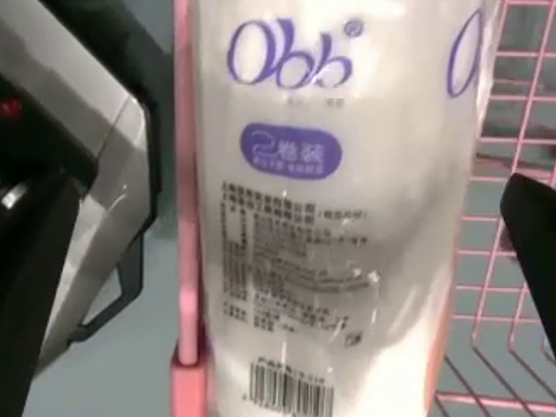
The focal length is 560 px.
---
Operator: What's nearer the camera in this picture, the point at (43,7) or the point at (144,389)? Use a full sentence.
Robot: Between the point at (43,7) and the point at (144,389), the lens is nearest to the point at (43,7).
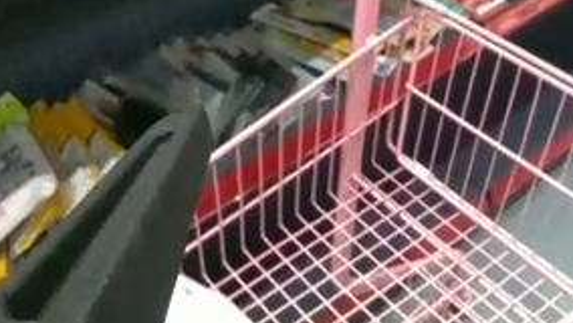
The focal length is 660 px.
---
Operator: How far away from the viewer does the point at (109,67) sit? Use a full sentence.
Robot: In this image, the depth of the point at (109,67) is roughly 107.2 cm.
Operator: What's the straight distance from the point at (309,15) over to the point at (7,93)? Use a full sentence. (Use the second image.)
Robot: In the real scene, the point at (309,15) and the point at (7,93) are separated by 46.0 cm, point to point.
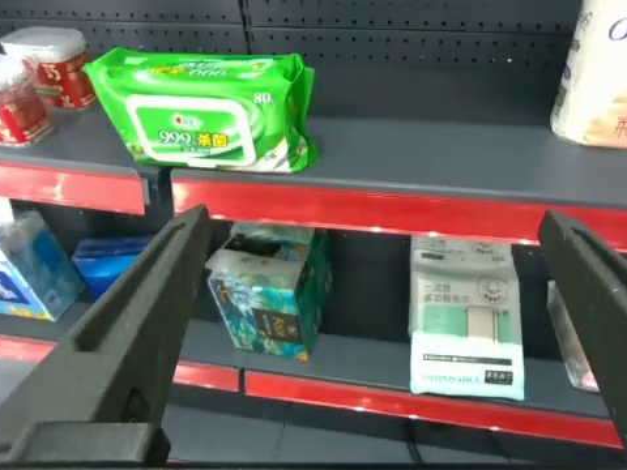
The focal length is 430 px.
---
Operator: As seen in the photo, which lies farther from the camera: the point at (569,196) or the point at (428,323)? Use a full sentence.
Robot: Looking at the point at (569,196) and the point at (428,323), the one further back is the point at (428,323).
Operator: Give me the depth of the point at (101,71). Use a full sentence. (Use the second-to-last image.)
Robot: The camera sees the point at (101,71) at a depth of 106.7 cm.
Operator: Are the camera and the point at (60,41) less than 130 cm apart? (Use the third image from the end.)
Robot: yes
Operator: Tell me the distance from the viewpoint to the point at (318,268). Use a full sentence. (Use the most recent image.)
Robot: Looking through the camera, the point at (318,268) is about 75.6 cm away.
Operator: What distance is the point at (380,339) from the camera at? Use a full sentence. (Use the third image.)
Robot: From the lens, the point at (380,339) is about 78.0 cm away.
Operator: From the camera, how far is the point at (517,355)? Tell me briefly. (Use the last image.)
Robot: The point at (517,355) is at a depth of 64.3 cm.
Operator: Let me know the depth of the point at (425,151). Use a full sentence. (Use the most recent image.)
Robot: The picture puts the point at (425,151) at a depth of 45.7 cm.
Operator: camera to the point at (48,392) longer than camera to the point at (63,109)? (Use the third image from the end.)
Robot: yes
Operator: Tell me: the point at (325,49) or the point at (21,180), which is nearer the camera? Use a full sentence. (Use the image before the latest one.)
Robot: Between the point at (21,180) and the point at (325,49), the nearer to the camera turns out to be the point at (21,180).
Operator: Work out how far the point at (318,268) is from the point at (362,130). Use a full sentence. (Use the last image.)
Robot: The point at (318,268) and the point at (362,130) are 31.8 cm apart.
